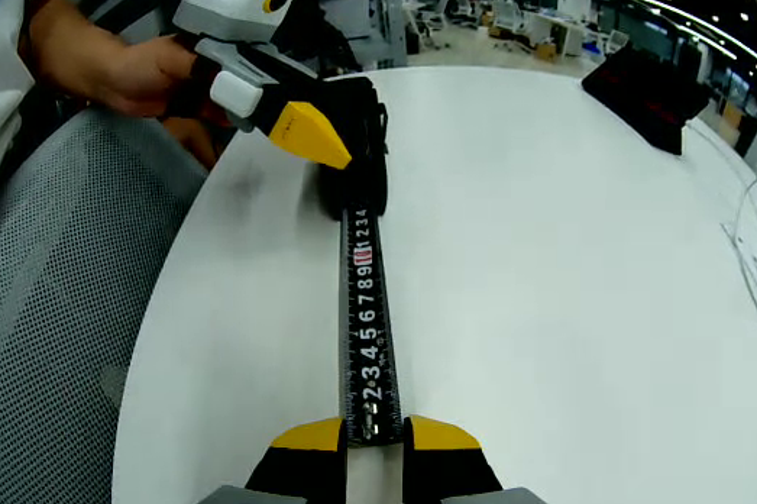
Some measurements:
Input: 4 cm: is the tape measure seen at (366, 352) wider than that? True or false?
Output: false
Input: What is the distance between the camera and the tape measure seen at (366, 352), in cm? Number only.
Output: 12.9
